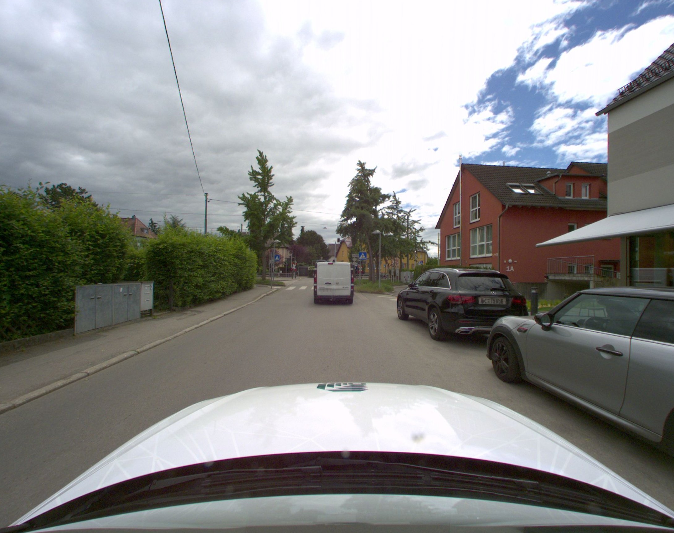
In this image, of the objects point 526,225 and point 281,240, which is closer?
point 526,225

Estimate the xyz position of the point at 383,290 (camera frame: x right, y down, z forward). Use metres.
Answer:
(3.09, 1.59, 20.00)

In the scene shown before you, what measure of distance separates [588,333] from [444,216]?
87.8ft

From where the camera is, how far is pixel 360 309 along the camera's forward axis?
11.9 meters

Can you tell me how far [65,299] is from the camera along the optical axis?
21.3ft

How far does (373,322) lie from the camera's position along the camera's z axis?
346 inches

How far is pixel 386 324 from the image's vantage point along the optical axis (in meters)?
8.58

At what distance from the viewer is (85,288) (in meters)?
6.96

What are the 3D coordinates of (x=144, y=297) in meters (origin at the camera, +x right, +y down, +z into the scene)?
(-5.95, 0.95, 9.31)

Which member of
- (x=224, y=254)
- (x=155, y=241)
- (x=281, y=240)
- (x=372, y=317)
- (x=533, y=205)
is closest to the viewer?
(x=372, y=317)

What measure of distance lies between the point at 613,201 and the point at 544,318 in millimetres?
9826

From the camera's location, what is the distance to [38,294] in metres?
5.90

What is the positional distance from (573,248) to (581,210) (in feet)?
8.60

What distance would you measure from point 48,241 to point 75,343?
2126mm

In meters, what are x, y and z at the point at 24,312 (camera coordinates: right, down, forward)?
(-5.90, 0.86, 5.68)

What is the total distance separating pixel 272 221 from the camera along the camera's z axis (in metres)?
29.2

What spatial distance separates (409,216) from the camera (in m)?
40.2

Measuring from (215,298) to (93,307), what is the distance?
795 centimetres

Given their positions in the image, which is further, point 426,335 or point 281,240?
point 281,240

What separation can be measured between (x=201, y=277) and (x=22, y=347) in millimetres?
7666

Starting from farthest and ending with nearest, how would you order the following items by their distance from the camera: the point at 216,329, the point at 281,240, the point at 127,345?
the point at 281,240
the point at 216,329
the point at 127,345

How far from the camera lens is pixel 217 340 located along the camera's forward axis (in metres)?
6.82

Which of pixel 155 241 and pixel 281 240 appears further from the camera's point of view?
pixel 281 240
